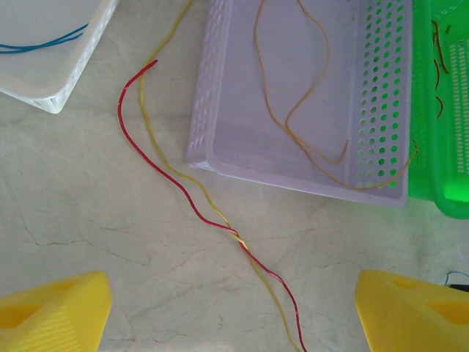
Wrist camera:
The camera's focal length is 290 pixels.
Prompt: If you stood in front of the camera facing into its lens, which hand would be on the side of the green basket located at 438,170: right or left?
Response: left

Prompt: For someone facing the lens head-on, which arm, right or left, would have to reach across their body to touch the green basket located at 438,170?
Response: right

